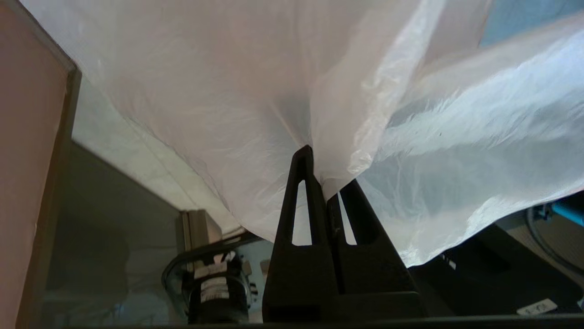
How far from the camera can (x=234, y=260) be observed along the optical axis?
46.4 centimetres

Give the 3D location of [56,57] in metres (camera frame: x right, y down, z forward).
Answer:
(-0.417, -0.197, 0.530)

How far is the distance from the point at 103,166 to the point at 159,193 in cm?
22.8

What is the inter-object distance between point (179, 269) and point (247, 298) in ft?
0.378

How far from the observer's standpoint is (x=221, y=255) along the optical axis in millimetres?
462

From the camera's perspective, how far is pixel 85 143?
753mm

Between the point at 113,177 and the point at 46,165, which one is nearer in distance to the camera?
the point at 46,165

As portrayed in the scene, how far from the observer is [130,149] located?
0.817 m

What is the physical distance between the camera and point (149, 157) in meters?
0.864

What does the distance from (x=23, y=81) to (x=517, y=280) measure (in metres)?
0.706

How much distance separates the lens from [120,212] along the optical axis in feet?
2.690

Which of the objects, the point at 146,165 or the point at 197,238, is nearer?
the point at 146,165

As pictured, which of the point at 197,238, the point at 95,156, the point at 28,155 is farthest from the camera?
the point at 197,238

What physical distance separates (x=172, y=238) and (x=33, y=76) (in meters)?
0.703

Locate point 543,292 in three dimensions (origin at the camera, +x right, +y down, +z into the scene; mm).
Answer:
(275, 135, 318)

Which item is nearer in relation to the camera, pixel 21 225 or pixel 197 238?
pixel 21 225

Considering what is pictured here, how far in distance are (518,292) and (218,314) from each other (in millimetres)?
363

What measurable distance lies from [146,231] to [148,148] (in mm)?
261

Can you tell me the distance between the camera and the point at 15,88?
414 mm

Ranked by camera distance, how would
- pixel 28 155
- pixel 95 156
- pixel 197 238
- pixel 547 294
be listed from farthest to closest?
pixel 197 238 > pixel 95 156 > pixel 28 155 > pixel 547 294

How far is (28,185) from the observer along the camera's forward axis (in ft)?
1.295

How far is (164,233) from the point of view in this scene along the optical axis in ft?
3.305

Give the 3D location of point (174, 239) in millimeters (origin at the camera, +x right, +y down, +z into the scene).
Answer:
(-407, 254, 1050)
